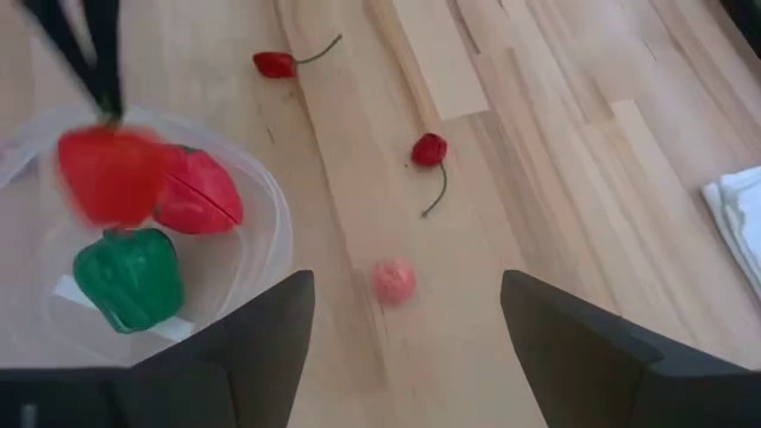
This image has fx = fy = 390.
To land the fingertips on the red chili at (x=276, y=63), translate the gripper 3.4 in to the left, 2.4 in up and 8.1 in forward.
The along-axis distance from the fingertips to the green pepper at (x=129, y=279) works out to 2.7 in.
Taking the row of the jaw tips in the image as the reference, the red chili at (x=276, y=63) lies above it.
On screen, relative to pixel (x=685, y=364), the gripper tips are higher.
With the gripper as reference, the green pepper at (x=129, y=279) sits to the left.
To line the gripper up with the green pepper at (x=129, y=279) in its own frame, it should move 5.2 in to the left and 1.5 in down.
